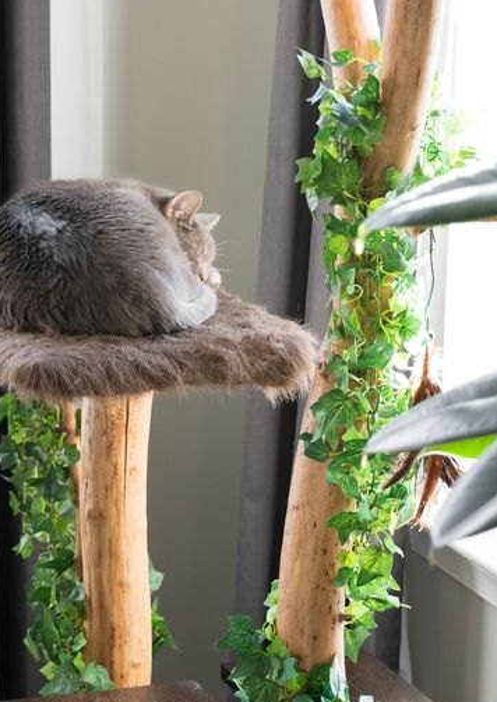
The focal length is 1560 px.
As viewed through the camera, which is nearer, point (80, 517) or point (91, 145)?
point (80, 517)

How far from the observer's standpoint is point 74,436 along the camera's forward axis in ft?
6.87

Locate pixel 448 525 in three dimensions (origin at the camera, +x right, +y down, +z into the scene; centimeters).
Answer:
(7, 6, 57)

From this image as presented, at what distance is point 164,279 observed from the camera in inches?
70.8

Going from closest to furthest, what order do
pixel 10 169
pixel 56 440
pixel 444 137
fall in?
1. pixel 444 137
2. pixel 56 440
3. pixel 10 169

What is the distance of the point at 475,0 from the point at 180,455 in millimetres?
1030

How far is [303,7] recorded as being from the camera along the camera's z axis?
2371 mm

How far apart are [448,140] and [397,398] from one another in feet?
0.93

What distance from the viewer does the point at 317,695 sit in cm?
178

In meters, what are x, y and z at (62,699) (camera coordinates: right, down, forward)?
(-0.21, 0.40, 1.80)

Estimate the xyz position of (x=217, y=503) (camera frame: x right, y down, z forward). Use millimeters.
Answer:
(-59, 282, 2916)

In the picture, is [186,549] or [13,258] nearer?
[13,258]

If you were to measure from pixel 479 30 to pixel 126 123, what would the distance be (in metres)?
0.72

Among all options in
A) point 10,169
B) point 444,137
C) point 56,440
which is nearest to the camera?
point 444,137

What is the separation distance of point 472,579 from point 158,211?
0.73 metres

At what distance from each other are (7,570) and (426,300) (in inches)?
46.6

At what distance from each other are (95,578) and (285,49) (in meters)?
0.93

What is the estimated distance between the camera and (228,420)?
2.87 metres

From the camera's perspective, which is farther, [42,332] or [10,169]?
[10,169]

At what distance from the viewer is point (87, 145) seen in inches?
106

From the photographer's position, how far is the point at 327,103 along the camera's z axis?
162 cm

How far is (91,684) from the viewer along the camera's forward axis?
1903 mm

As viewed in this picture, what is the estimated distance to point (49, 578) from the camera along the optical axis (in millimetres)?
2022
